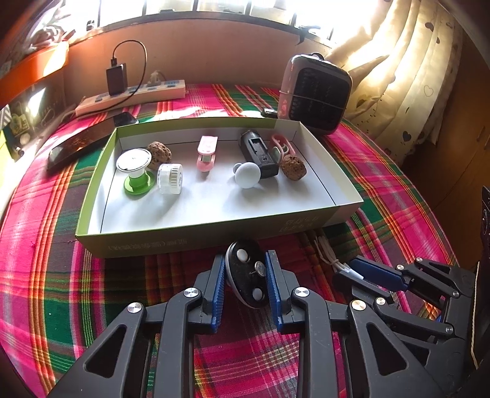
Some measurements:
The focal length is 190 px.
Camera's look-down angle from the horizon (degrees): 48
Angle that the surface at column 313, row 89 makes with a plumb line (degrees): 7
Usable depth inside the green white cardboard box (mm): 35
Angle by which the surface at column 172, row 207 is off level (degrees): 1
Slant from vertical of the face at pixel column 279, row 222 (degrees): 1
